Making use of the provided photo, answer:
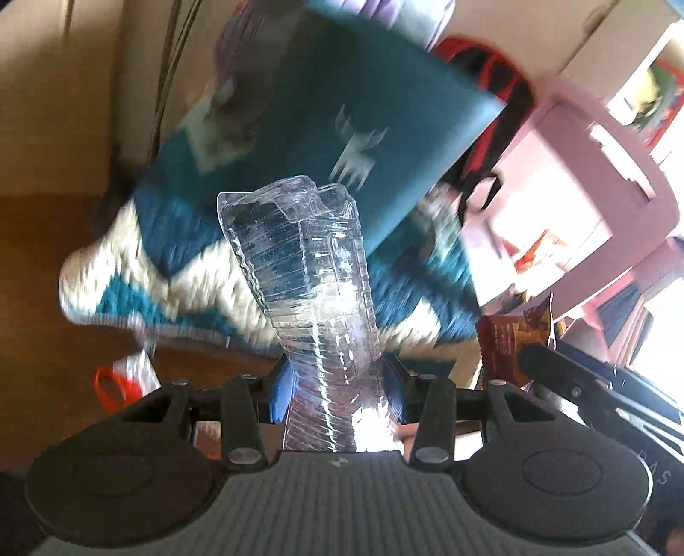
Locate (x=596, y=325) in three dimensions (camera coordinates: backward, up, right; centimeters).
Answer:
(-119.9, -20.4, 127.6)

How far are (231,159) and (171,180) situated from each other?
0.353ft

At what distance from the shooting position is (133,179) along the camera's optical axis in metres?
0.717

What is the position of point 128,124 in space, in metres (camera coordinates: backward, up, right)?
(-0.621, 0.418, -0.552)

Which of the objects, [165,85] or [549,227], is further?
[549,227]

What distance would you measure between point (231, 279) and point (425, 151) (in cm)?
25.6

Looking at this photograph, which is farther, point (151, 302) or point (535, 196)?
point (535, 196)

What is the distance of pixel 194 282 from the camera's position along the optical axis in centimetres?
35.3

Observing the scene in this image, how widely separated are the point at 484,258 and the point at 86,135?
110.1 cm

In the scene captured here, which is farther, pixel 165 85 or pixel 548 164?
pixel 548 164

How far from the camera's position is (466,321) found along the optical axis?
19.47 inches

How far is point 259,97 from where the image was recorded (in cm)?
45.2

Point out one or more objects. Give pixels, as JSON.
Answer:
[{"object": "brown snack wrapper", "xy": [508, 347]}, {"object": "crushed clear plastic bottle", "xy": [308, 274]}]

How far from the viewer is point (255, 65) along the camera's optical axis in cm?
41.4

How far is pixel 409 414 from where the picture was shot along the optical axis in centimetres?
9.5

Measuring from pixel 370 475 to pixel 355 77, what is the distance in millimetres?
266

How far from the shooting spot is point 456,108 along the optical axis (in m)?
0.233

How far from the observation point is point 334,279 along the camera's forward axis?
0.131m
